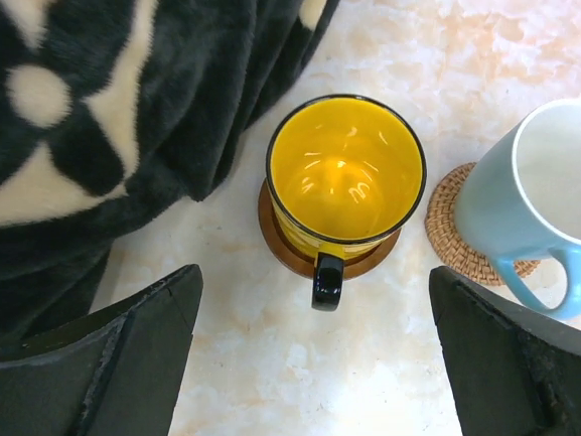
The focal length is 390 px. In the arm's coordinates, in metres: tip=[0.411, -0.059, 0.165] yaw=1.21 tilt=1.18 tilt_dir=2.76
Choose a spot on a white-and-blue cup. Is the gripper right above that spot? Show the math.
White-and-blue cup: pixel (550, 185)
Spot straight below the gripper: (311, 298)
Error right in the image ~ 0.162 m
Error up in the image ~ 0.079 m
Image right, in the arm's axes = (cos(yaw), sin(yaw)) = (cos(1.21), sin(1.21)) = (0.353, 0.936)
Image up, in the arm's axes = (-sin(yaw), cos(yaw)) = (-0.936, 0.353)
Move = error right * image right + error up * image up = 0.162 * (0.353, 0.936) + 0.079 * (-0.936, 0.353) = (-0.017, 0.180) m
Target = tip + move = (0.411, -0.059) + (-0.017, 0.180) = (0.394, 0.121) m
Distance to move = sqrt((-0.017)**2 + 0.180**2) = 0.181 m
Lined up (within 0.02 m)? 0.181 >= 0.02, so no
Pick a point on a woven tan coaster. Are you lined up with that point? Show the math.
Woven tan coaster: pixel (444, 227)
Spot straight below the gripper: (311, 298)
Error right in the image ~ 0.104 m
Error up in the image ~ 0.064 m
Image right, in the arm's axes = (cos(yaw), sin(yaw)) = (cos(1.21), sin(1.21)) = (0.353, 0.936)
Image up, in the arm's axes = (-sin(yaw), cos(yaw)) = (-0.936, 0.353)
Move = error right * image right + error up * image up = 0.104 * (0.353, 0.936) + 0.064 * (-0.936, 0.353) = (-0.023, 0.120) m
Target = tip + move = (0.411, -0.059) + (-0.023, 0.120) = (0.388, 0.061) m
Distance to move = sqrt((-0.023)**2 + 0.120**2) = 0.122 m
Lined up (within 0.02 m)? 0.122 >= 0.02, so no
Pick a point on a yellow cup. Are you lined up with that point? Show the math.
Yellow cup: pixel (347, 169)
Spot straight below the gripper: (311, 298)
Error right in the image ~ 0.029 m
Error up in the image ~ 0.103 m
Image right, in the arm's axes = (cos(yaw), sin(yaw)) = (cos(1.21), sin(1.21)) = (0.353, 0.936)
Image up, in the arm's axes = (-sin(yaw), cos(yaw)) = (-0.936, 0.353)
Move = error right * image right + error up * image up = 0.029 * (0.353, 0.936) + 0.103 * (-0.936, 0.353) = (-0.086, 0.064) m
Target = tip + move = (0.411, -0.059) + (-0.086, 0.064) = (0.325, 0.005) m
Distance to move = sqrt((-0.086)**2 + 0.064**2) = 0.107 m
Lined up (within 0.02 m)? 0.107 >= 0.02, so no
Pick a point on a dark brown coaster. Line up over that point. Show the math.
Dark brown coaster: pixel (279, 241)
Spot straight below the gripper: (311, 298)
Error right in the image ~ -0.022 m
Error up in the image ~ 0.049 m
Image right, in the arm's axes = (cos(yaw), sin(yaw)) = (cos(1.21), sin(1.21)) = (0.353, 0.936)
Image up, in the arm's axes = (-sin(yaw), cos(yaw)) = (-0.936, 0.353)
Move = error right * image right + error up * image up = -0.022 * (0.353, 0.936) + 0.049 * (-0.936, 0.353) = (-0.054, -0.003) m
Target = tip + move = (0.411, -0.059) + (-0.054, -0.003) = (0.357, -0.062) m
Distance to move = sqrt((-0.054)**2 + (-0.003)**2) = 0.054 m
Already lined up (within 0.02 m)? 0.054 >= 0.02, so no
